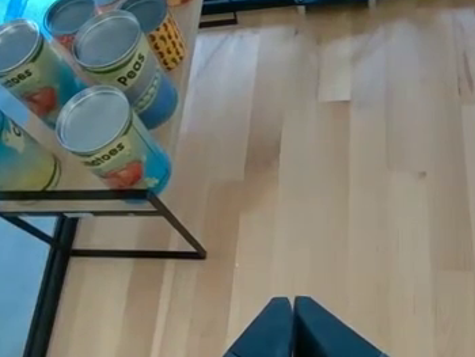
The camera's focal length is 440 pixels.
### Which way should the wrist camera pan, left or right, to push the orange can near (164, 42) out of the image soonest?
right

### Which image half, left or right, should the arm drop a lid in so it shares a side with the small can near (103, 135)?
left

